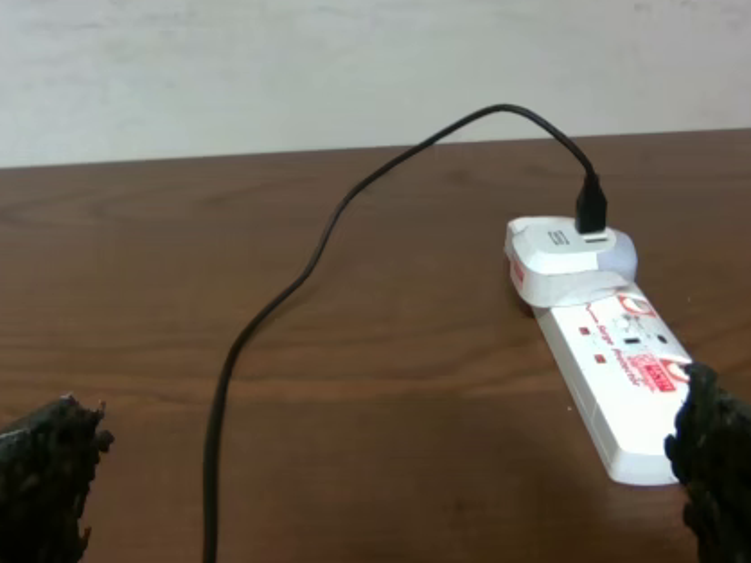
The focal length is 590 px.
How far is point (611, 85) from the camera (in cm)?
60.5
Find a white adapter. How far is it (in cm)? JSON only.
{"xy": [620, 357], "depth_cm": 30.5}
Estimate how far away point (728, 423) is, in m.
0.08
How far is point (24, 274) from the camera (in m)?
0.45
